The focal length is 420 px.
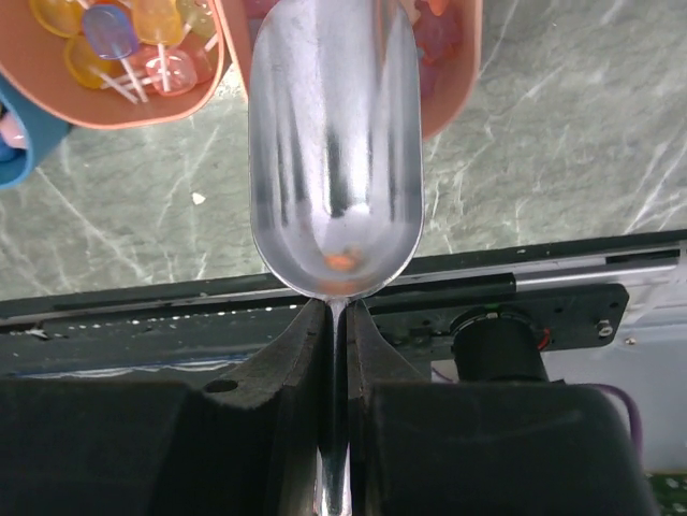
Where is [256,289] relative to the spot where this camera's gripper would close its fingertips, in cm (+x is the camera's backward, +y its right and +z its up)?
(-18.9, -7.1, -0.9)

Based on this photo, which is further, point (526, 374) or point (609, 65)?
point (526, 374)

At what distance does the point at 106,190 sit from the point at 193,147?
0.07 metres

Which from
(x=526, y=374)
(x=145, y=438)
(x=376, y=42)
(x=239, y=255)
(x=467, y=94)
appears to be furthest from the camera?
(x=239, y=255)

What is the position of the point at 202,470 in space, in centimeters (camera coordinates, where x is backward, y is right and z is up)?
(-3.1, -1.1, -1.6)

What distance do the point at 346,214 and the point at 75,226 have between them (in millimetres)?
255

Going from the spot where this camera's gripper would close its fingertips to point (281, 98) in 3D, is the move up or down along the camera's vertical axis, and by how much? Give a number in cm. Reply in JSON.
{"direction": "up", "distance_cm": 6.4}

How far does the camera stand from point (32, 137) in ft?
0.66

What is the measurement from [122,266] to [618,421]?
34.7 centimetres

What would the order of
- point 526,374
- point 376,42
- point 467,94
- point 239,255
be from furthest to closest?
1. point 239,255
2. point 526,374
3. point 467,94
4. point 376,42

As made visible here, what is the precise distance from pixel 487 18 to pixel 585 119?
81 millimetres

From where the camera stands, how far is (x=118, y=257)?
12.33 inches

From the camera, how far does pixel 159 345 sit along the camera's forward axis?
0.38 metres

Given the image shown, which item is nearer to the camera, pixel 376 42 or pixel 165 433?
pixel 165 433

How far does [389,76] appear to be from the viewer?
0.423 feet

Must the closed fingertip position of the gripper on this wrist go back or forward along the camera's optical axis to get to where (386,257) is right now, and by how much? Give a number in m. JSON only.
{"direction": "back", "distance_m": 0.021}

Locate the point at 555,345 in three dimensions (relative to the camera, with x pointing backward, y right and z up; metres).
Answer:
(-0.353, 0.172, -0.075)

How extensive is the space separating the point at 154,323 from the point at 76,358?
0.362 ft

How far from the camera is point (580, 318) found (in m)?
0.33

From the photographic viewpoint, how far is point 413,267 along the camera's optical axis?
31.6cm

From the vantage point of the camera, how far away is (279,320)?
0.35m

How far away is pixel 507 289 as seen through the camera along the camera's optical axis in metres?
0.32

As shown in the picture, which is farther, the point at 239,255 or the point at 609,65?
the point at 239,255

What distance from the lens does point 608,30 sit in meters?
0.20

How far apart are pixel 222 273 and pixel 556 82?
25.1 centimetres

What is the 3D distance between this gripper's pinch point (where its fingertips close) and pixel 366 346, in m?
0.05

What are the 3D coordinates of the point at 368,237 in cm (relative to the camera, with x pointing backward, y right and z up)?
(-12.7, 0.5, 0.6)
